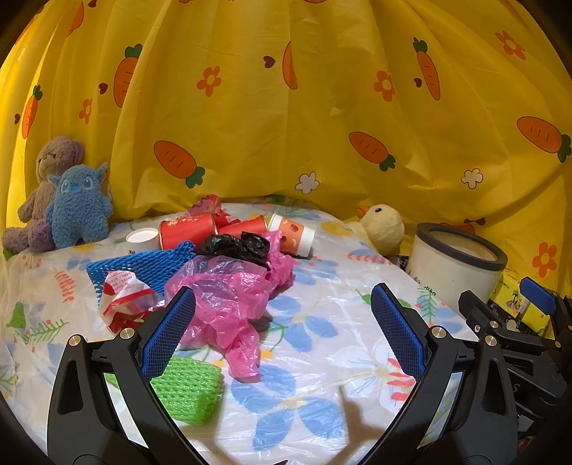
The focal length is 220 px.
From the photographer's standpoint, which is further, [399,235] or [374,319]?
[399,235]

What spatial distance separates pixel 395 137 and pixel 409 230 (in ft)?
0.959

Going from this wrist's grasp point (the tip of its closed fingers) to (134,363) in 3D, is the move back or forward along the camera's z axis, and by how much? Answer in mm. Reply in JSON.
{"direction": "back", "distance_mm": 81}

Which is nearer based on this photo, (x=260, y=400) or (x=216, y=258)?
(x=260, y=400)

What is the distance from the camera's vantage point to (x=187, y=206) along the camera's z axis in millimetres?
551

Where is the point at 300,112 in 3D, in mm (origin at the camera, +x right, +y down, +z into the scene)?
(43, -277, 470)

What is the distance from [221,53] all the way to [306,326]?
585mm

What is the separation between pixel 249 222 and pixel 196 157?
279mm

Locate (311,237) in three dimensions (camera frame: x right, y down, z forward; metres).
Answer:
(0.049, 0.016, 0.374)

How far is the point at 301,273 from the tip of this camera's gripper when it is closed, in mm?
216

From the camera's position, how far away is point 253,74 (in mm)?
391

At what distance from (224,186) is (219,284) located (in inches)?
15.14

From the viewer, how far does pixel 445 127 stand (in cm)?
40.0

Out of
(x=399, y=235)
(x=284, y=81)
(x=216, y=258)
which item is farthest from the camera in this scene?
(x=399, y=235)

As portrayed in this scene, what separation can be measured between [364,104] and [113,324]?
708 mm

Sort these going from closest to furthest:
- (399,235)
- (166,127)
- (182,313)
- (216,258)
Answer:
1. (182,313)
2. (216,258)
3. (166,127)
4. (399,235)

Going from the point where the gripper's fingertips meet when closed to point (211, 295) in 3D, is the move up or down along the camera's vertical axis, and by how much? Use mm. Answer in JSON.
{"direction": "down", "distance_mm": 30}

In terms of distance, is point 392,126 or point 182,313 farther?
point 392,126

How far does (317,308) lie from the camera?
0.270 meters

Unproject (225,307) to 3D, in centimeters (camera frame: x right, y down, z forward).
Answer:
(-5.3, 7.4, 18.8)

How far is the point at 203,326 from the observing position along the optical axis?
0.592 ft

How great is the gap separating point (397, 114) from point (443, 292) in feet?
1.503

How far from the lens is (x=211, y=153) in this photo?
0.501 m

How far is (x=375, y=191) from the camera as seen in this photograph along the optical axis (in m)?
0.676

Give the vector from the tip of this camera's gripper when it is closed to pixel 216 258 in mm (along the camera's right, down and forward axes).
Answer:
(-69, -2, 89)

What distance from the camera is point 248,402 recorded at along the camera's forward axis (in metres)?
0.144

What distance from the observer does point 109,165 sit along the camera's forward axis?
16.17 inches
